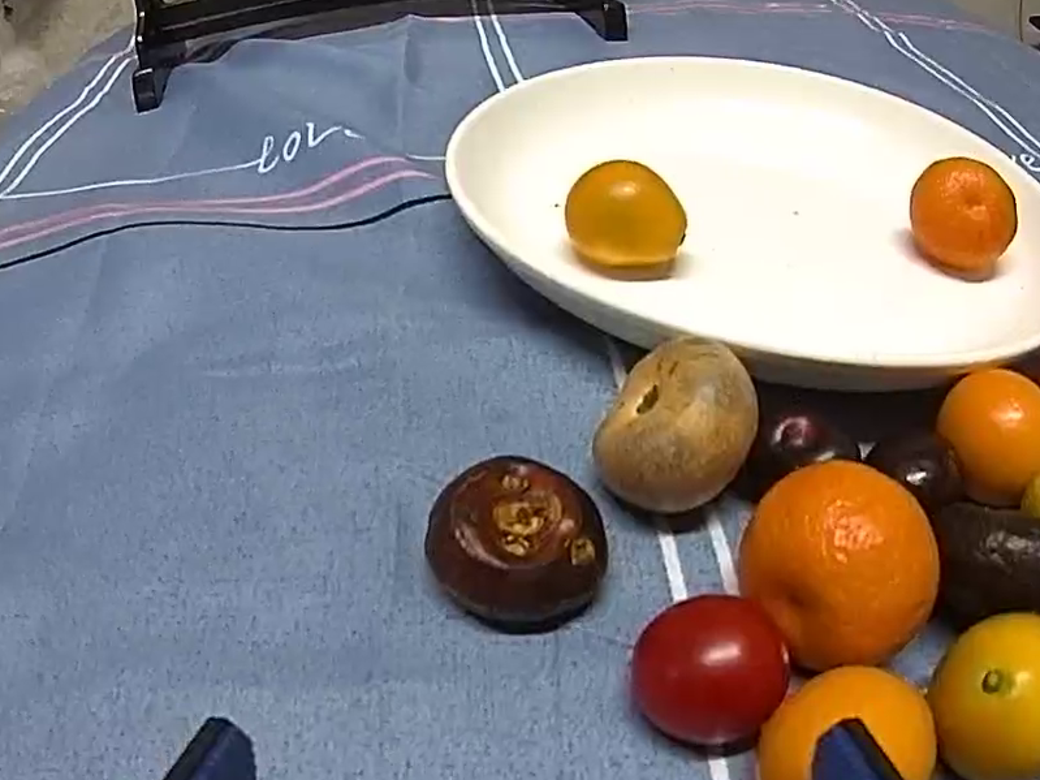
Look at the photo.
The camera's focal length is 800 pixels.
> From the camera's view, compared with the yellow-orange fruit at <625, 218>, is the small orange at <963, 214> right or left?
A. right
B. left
A. right
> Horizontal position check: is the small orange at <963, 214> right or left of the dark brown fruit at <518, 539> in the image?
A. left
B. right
B. right
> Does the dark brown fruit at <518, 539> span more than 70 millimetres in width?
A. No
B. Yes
A. No
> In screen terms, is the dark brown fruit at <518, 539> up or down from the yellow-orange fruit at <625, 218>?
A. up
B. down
B. down
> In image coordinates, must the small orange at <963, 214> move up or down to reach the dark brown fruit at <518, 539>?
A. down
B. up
A. down
